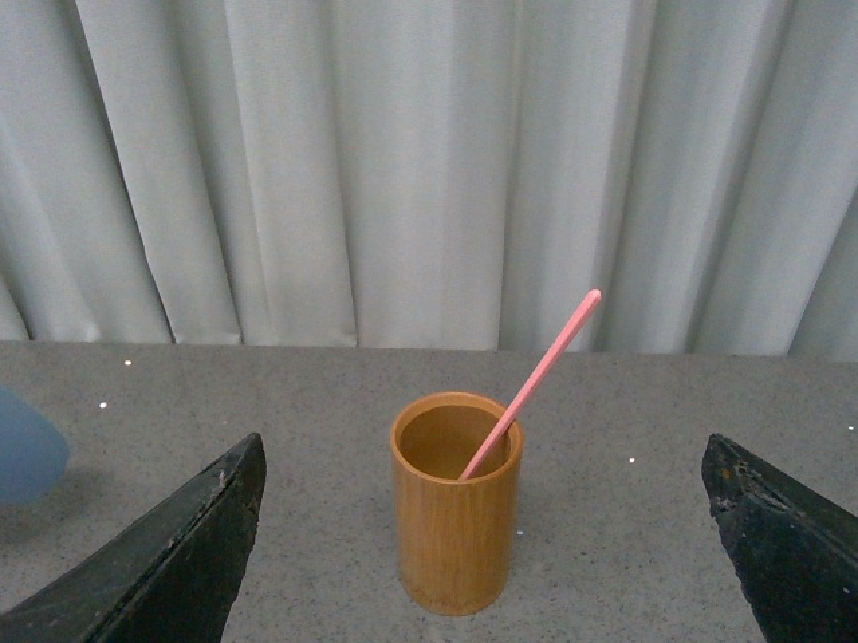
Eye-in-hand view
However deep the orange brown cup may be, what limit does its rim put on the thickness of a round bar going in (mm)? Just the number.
75
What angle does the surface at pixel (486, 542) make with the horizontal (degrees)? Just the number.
89
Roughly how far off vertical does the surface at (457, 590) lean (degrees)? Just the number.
0
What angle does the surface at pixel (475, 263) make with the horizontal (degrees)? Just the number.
90
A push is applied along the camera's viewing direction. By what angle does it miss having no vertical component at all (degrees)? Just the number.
31
